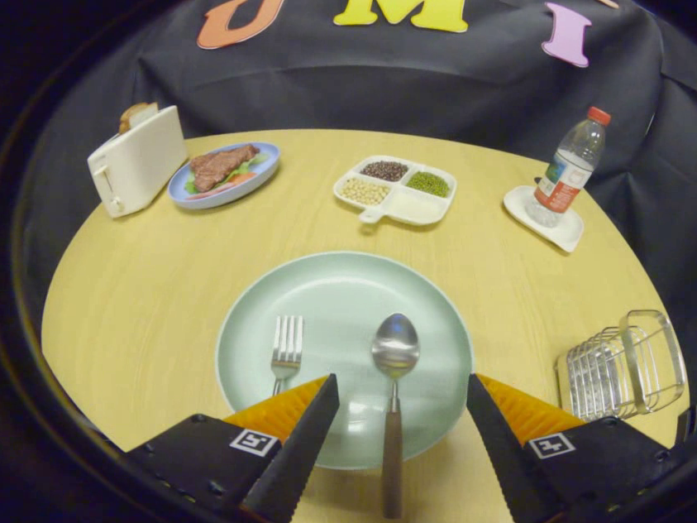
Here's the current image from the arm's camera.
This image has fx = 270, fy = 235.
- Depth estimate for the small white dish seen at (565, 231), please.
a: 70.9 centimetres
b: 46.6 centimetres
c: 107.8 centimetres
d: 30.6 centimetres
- d: 30.6 centimetres
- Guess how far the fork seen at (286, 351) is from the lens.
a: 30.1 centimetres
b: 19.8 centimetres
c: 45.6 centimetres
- b: 19.8 centimetres
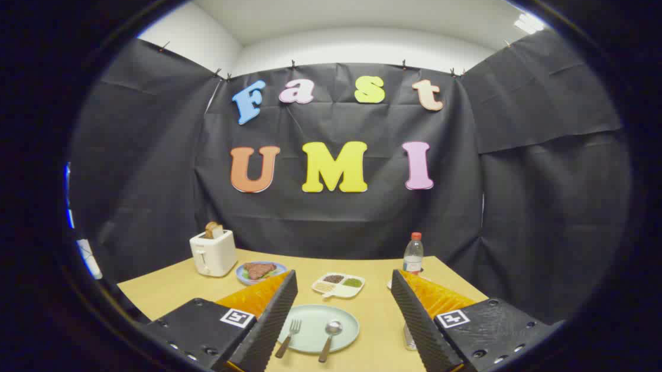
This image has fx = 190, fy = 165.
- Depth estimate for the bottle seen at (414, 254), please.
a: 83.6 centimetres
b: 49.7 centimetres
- b: 49.7 centimetres
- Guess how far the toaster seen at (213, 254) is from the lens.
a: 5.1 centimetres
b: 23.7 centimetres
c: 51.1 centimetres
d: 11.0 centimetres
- c: 51.1 centimetres
